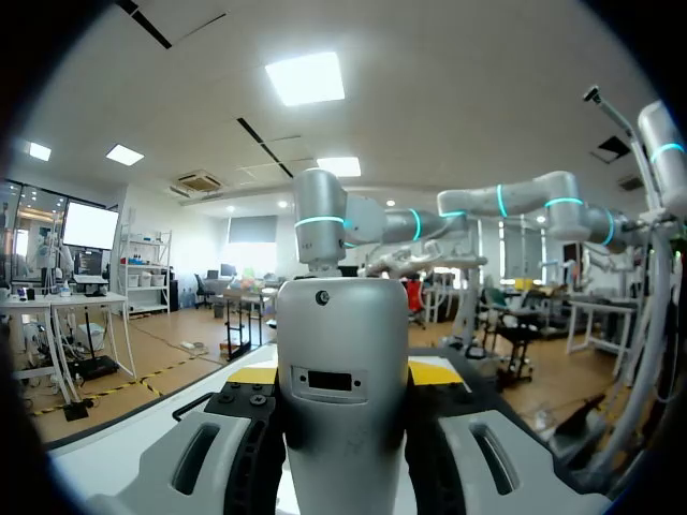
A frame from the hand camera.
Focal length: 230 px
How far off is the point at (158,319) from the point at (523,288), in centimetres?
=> 707.6 cm
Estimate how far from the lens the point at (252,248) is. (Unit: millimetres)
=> 5350 mm
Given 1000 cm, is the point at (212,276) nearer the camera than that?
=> yes
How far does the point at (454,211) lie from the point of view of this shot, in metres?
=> 0.660 m
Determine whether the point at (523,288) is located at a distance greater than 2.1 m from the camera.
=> yes
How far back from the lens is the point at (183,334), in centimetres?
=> 264.4 cm
